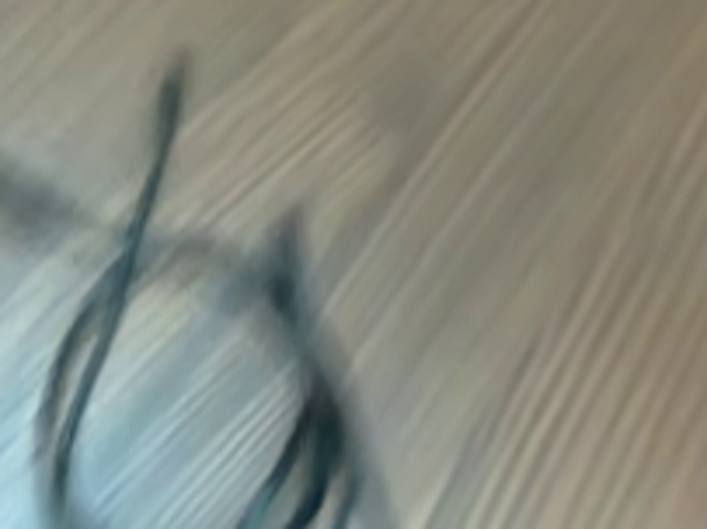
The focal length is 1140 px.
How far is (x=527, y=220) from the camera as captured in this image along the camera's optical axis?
47.9 cm

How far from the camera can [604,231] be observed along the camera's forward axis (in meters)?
0.486

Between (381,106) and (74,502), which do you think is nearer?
(74,502)

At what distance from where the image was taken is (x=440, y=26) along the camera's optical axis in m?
0.501

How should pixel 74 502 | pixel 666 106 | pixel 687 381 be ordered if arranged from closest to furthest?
pixel 74 502, pixel 687 381, pixel 666 106

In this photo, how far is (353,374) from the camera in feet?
1.440

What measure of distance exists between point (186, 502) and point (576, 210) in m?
0.204

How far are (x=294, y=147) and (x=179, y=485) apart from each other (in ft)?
0.465

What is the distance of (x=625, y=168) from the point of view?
50.0 cm

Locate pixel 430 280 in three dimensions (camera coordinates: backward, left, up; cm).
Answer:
(-45.9, -3.2, -0.6)

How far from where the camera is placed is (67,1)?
1.512 ft

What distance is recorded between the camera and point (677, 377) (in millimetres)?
472

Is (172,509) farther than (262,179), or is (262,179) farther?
(262,179)

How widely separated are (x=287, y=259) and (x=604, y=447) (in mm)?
147

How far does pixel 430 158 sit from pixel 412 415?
0.110 m

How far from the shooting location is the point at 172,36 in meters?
0.467

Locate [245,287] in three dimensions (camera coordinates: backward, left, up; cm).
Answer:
(-43.9, 4.1, -0.8)

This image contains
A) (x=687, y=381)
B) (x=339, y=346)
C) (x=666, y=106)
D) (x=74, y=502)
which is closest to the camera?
(x=74, y=502)

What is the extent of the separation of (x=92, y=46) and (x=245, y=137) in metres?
0.071

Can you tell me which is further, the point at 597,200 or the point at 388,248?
the point at 597,200

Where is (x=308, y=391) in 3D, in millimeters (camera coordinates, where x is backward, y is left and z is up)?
(-433, 16, -47)

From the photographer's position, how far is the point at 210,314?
0.433 meters

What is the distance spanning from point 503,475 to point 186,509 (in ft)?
0.396
